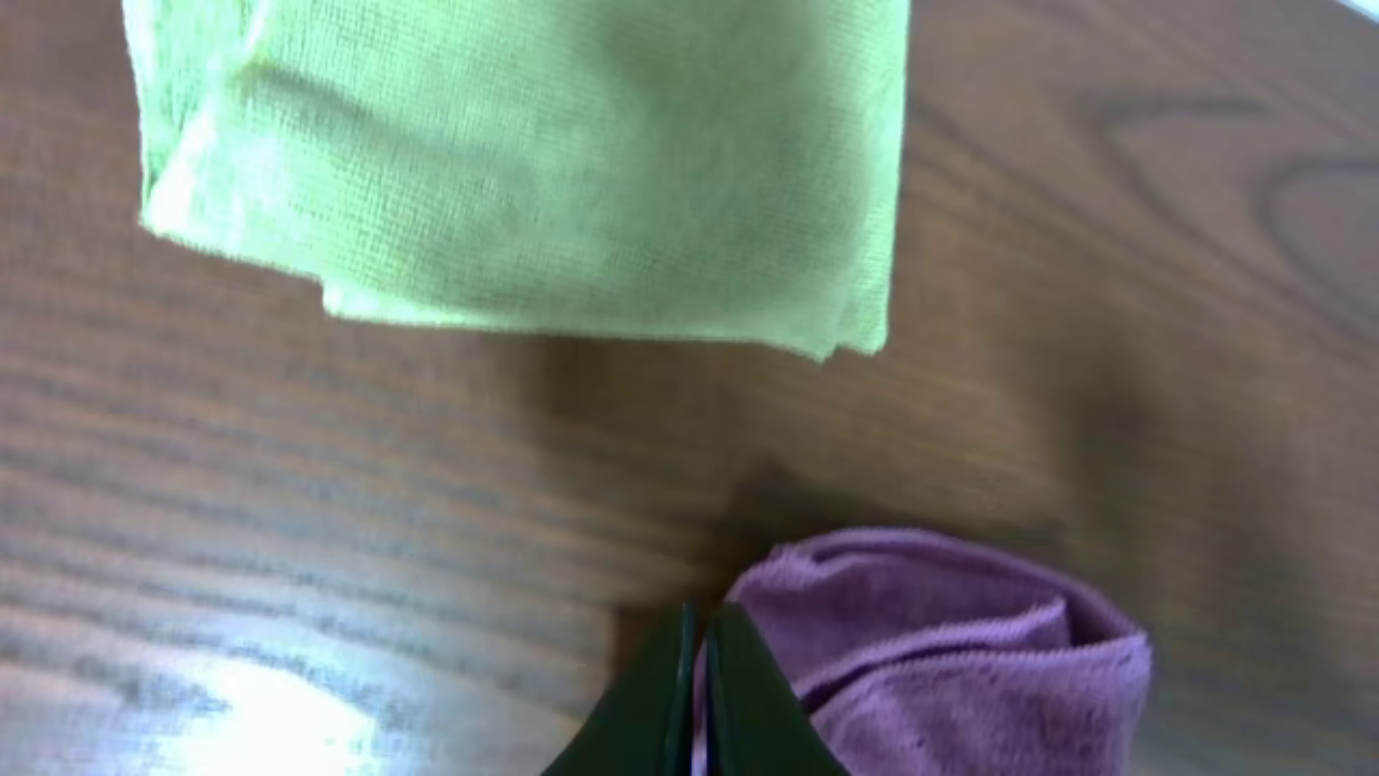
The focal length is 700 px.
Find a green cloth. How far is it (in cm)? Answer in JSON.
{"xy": [528, 164], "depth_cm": 14.9}
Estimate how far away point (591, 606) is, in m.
0.207
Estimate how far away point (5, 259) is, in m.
0.168
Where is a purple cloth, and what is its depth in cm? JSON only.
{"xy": [964, 664], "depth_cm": 19.1}
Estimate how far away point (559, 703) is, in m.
0.203
